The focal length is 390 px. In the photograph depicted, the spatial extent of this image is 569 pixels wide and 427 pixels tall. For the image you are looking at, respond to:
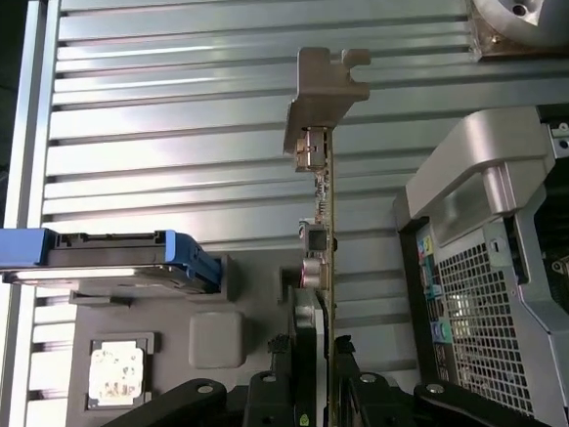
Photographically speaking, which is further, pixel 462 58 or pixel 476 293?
pixel 462 58

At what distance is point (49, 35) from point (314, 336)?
47.7 centimetres

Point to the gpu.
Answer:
(324, 231)

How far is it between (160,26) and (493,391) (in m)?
0.465

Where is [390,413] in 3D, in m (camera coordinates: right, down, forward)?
(0.024, 0.045, 0.083)

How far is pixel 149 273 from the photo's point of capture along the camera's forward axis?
209 millimetres

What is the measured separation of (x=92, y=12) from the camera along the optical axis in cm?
44.9

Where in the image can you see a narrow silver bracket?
[322, 98]

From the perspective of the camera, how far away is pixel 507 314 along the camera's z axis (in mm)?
208

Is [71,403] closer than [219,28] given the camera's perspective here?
Yes

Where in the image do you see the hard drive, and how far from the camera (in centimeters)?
[106, 260], 20.2 centimeters

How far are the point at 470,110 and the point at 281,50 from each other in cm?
21.2

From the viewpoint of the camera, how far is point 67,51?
17.05 inches

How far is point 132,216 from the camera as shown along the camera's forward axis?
37.7cm

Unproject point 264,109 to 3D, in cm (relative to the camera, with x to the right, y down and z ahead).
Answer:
(-2.1, -10.8, 40.5)

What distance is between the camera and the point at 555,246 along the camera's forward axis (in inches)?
13.17

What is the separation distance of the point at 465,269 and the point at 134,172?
0.315m

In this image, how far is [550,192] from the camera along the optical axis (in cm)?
34.0

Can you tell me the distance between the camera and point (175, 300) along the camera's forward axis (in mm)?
340

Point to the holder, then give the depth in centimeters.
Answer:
(213, 338), 19.8 centimeters

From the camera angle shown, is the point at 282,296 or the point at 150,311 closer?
the point at 282,296
